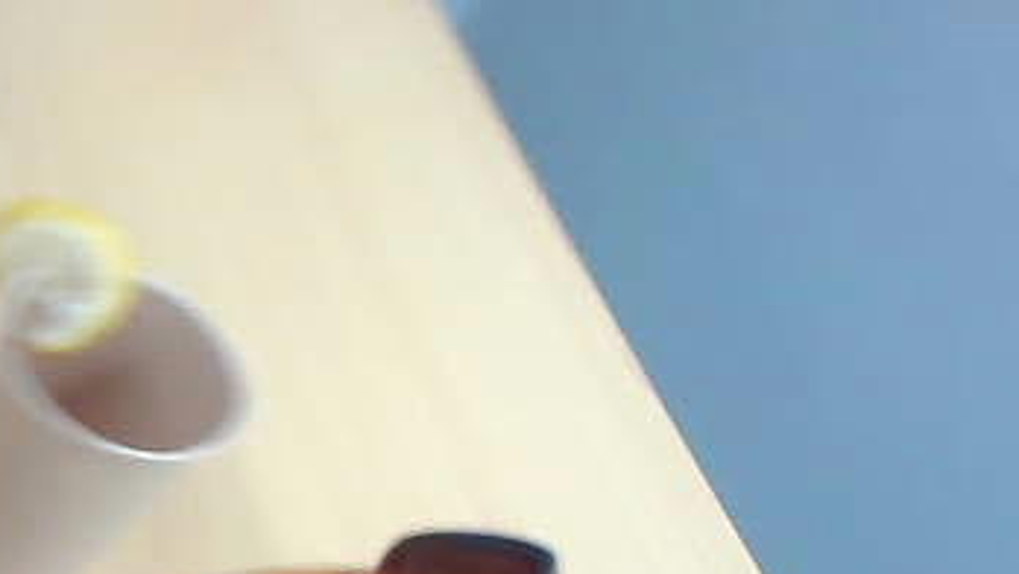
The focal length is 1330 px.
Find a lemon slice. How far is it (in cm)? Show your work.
Pixel: (60, 259)
Opposite edges: (29, 200), (98, 339)
Apparent size = √((98 − 29)² + (339 − 200)²) = 155 px
True size ≈ 4.3 cm
Depth = focal length × true size / apparent size = 1330 × 4.3 / 155 = 36.9 cm
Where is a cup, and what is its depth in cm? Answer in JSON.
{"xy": [65, 443], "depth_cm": 34.9}
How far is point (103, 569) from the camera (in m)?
0.447
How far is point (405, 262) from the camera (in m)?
0.698
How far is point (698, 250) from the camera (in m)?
2.097
